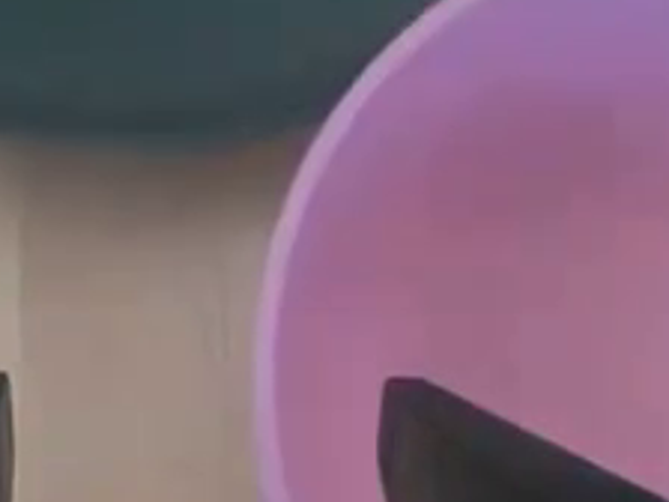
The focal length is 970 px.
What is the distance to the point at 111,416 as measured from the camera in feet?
0.696

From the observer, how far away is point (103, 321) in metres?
0.217

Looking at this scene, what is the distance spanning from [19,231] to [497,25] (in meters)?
0.114

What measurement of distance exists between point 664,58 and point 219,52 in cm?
8.9

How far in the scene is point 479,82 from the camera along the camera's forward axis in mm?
184

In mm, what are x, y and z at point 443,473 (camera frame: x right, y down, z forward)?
(9, 20, 93)

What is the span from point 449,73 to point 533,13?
0.017 meters

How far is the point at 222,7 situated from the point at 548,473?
167 millimetres

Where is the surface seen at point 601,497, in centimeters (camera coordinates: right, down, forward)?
(2.0, 1.9, 8.1)

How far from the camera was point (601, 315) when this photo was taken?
0.743 ft

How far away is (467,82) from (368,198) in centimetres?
2.6

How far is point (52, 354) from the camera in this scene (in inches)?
8.42

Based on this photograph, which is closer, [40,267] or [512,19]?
[512,19]

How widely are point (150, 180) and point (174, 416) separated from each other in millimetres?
56

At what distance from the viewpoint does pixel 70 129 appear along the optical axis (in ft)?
0.629

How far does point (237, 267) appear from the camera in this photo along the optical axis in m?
0.224

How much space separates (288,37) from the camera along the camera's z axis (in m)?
0.227

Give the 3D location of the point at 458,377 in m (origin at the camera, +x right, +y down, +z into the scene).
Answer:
(0.025, 0.027, 0.218)

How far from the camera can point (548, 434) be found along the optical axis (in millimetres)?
219
